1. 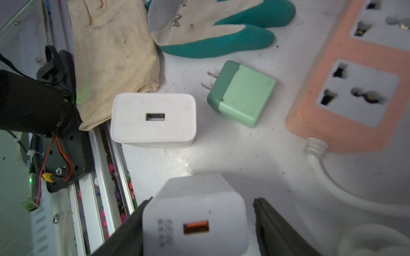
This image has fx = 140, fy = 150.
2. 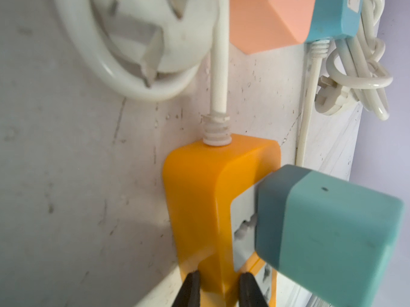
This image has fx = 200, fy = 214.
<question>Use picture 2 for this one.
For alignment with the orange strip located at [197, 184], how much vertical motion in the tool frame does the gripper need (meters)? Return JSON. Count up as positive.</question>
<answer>{"up_m": 0.051}</answer>
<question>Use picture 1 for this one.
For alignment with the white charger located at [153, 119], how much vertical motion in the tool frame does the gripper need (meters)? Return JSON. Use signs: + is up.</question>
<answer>{"up_m": 0.049}</answer>
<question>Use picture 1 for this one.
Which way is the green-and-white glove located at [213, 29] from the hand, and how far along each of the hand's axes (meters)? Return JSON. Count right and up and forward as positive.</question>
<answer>{"right_m": 0.009, "up_m": 0.103, "forward_m": 0.099}</answer>
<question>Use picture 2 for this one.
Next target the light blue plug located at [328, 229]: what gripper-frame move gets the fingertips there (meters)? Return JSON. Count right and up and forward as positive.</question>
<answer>{"right_m": 0.037, "up_m": 0.039, "forward_m": -0.009}</answer>
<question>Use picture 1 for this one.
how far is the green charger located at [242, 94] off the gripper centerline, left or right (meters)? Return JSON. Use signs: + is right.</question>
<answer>{"right_m": 0.031}</answer>
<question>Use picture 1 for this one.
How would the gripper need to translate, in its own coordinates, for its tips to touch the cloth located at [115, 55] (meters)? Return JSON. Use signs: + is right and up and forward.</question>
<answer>{"right_m": -0.121, "up_m": 0.080, "forward_m": 0.151}</answer>
